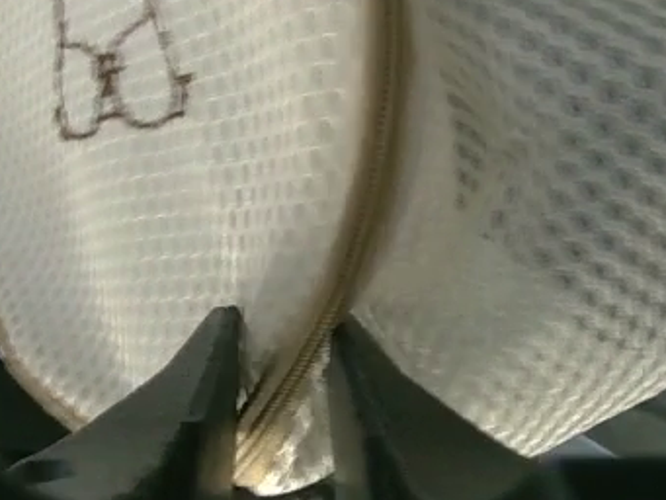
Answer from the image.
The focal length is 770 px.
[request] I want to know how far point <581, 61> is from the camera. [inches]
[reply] Estimated at 5.1 in.
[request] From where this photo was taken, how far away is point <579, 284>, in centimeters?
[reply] About 13.7 cm.
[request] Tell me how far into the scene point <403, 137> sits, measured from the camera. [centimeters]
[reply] Roughly 13.0 cm from the viewpoint.
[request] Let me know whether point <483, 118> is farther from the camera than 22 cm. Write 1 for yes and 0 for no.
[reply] 0
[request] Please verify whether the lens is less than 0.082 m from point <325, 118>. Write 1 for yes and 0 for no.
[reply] 0
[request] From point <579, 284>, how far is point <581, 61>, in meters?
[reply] My estimate is 0.038 m.
